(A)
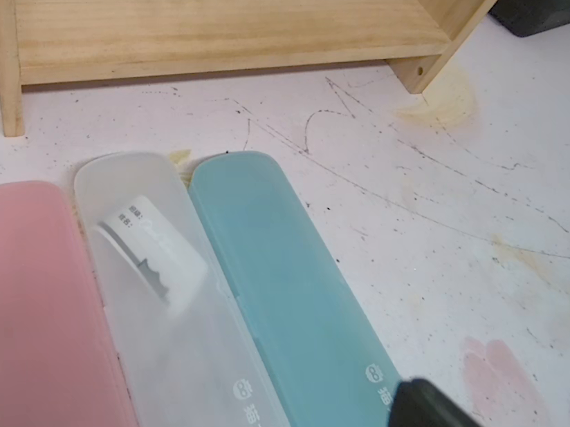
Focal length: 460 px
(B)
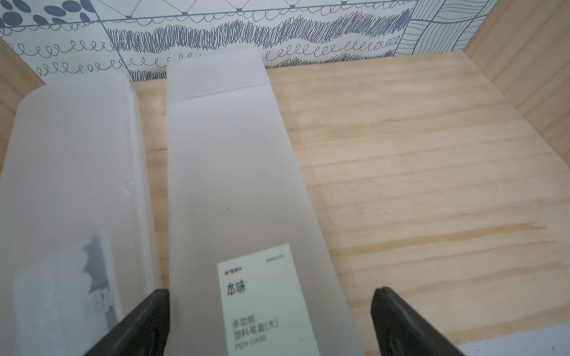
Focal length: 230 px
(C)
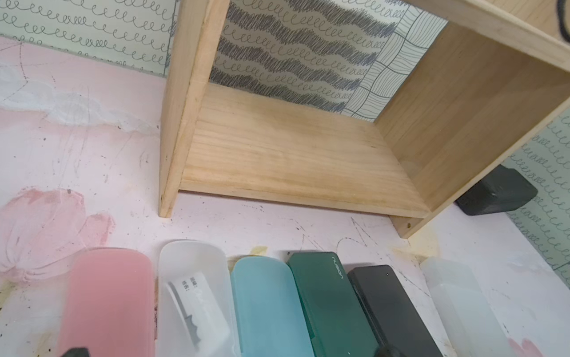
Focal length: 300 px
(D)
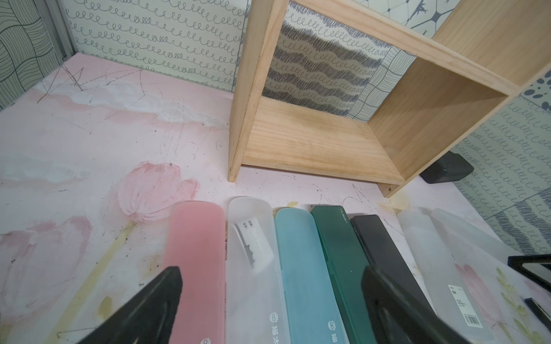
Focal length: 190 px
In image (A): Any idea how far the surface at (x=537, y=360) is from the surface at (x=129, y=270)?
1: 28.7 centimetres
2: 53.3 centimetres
1
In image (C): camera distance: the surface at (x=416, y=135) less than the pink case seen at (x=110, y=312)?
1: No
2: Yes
1
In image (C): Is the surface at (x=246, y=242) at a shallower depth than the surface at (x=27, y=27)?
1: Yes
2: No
1
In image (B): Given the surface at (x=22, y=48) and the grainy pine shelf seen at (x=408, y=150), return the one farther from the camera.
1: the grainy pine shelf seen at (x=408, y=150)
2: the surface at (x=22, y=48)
2
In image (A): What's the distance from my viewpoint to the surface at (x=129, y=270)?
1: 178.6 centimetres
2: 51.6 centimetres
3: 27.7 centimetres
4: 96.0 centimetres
3
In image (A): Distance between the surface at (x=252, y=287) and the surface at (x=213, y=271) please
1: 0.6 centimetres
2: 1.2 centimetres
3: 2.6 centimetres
3
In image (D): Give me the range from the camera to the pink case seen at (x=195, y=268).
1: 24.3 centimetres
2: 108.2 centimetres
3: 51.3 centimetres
1
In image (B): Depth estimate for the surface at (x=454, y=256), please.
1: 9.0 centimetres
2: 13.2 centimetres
2
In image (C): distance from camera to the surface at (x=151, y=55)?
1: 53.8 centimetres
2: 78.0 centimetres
1
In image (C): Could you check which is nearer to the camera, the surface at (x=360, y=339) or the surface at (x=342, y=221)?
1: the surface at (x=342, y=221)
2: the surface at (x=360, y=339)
2
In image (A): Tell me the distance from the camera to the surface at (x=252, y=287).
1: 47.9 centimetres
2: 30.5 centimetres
2
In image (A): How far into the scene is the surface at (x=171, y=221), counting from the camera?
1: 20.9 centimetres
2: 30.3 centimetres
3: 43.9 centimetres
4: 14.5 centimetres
2
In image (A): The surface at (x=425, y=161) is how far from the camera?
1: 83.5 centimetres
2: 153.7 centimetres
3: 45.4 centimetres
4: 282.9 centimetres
3
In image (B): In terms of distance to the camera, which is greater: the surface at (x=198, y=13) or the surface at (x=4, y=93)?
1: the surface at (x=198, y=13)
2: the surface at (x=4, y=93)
1
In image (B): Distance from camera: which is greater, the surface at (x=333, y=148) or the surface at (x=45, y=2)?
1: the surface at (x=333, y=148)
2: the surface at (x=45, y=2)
2
